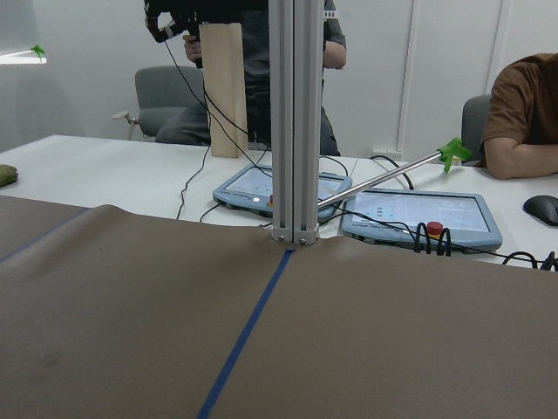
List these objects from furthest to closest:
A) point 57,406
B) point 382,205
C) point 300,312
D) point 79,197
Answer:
point 79,197
point 382,205
point 300,312
point 57,406

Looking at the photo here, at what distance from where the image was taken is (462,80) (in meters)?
2.163

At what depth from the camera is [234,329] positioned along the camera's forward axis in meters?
0.419

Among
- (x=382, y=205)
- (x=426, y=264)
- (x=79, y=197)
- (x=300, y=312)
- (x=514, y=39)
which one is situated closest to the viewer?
(x=300, y=312)

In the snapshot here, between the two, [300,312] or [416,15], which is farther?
[416,15]

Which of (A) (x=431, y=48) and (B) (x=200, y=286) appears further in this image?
(A) (x=431, y=48)

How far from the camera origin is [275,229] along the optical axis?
0.572 m

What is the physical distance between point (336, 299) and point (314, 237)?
4.94 inches

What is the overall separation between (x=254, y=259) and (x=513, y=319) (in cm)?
30.5

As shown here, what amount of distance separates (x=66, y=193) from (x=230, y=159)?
0.406 meters

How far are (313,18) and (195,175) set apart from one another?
624 mm

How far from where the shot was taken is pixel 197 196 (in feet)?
2.966

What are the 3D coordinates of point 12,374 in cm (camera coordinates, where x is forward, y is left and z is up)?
(36.9, 24.6, -15.4)

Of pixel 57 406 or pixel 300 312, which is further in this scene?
pixel 300 312

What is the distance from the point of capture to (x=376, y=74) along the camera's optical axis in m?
2.256

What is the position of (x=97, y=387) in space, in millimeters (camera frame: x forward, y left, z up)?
(359, 163, -160)

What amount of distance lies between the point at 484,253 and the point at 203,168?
0.674 meters

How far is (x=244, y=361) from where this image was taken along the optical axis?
15.09 inches

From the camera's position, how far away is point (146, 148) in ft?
3.875

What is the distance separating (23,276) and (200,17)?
70.2 cm

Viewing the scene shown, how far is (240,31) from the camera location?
0.992 m

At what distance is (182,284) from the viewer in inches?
19.05

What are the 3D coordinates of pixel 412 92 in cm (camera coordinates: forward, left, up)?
(225.2, -74.1, 64.8)
